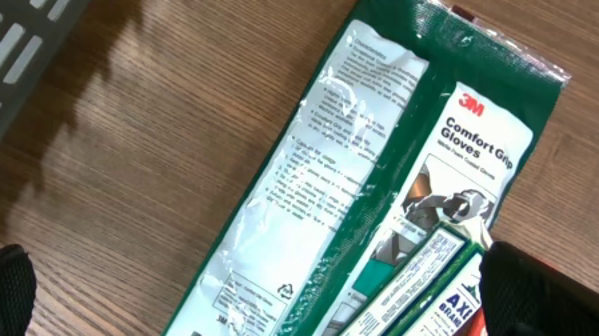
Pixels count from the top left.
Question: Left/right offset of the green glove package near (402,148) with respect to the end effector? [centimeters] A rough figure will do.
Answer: 8 centimeters to the right

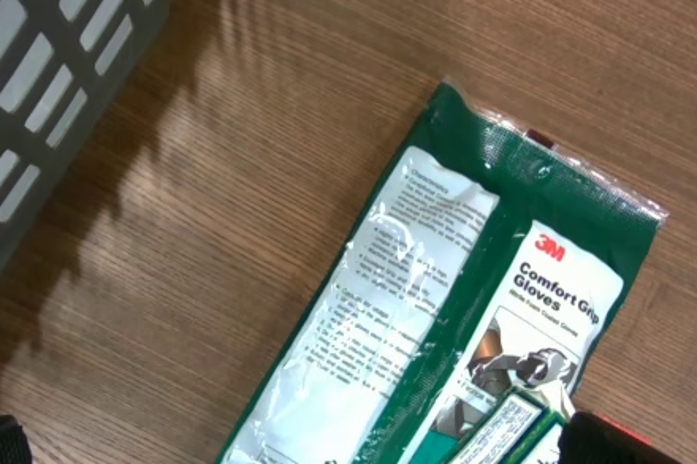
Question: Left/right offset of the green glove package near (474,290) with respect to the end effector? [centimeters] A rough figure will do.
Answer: 8 centimeters to the right

